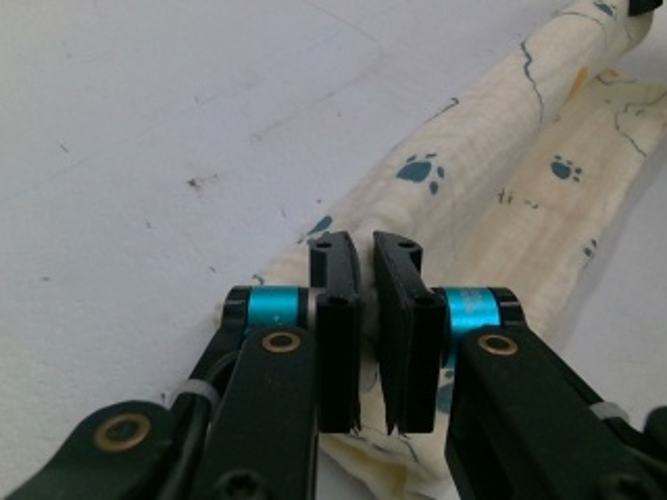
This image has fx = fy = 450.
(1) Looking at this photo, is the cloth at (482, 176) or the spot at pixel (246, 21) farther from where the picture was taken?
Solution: the spot at pixel (246, 21)
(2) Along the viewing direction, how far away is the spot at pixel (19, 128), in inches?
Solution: 7.4 in
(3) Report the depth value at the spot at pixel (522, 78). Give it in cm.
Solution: 19.5 cm
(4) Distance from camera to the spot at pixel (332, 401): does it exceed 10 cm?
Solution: no
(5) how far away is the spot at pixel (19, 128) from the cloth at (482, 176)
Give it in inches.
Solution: 7.6 in
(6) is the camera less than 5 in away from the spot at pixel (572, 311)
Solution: no
